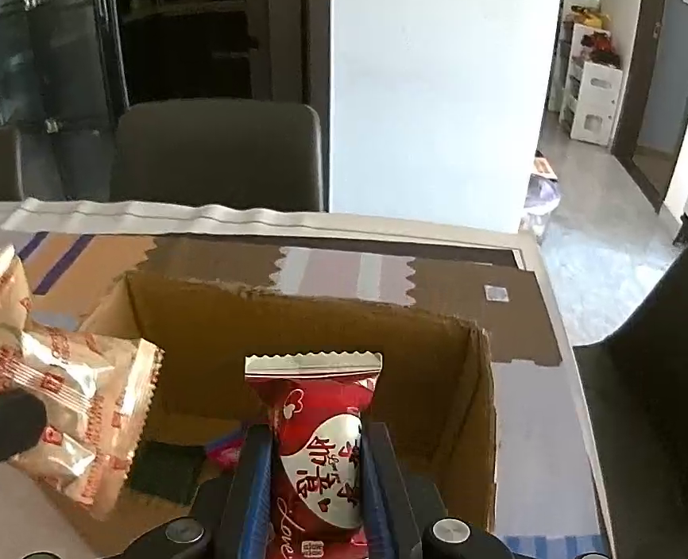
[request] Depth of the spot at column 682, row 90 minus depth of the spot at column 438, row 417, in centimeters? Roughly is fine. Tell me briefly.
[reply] by 213 centimetres
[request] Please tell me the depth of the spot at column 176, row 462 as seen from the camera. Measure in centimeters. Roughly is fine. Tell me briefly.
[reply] About 34 centimetres.
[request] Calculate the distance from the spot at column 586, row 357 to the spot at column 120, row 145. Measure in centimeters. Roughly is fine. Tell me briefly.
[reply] About 90 centimetres, straight-line.
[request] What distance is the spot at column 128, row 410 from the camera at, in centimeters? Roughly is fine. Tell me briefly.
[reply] The depth is 16 centimetres.
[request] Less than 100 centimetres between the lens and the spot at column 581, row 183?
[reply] nope
